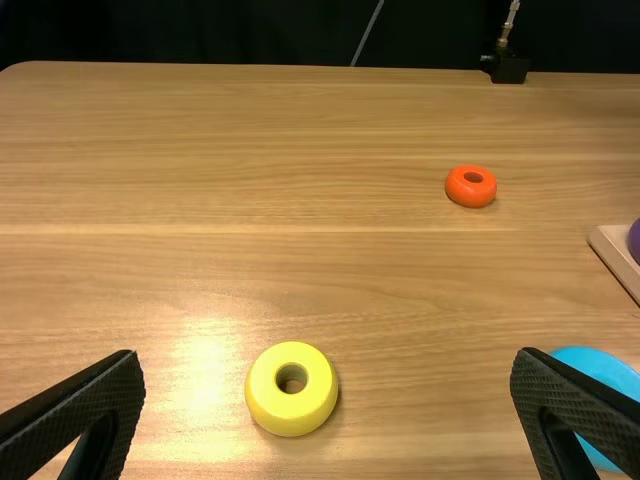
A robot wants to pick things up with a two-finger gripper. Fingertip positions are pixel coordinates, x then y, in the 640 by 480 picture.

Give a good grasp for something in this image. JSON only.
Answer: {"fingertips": [[433, 181], [506, 203]]}

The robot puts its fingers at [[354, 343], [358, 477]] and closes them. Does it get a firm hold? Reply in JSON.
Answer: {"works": false, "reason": "misses"}

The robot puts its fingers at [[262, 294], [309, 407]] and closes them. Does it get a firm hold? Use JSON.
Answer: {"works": false, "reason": "finger_hits_object"}

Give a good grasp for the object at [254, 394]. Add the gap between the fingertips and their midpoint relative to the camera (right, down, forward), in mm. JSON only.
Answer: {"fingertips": [[226, 400], [355, 389]], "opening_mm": 69, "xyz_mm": [-16, 84, 207]}

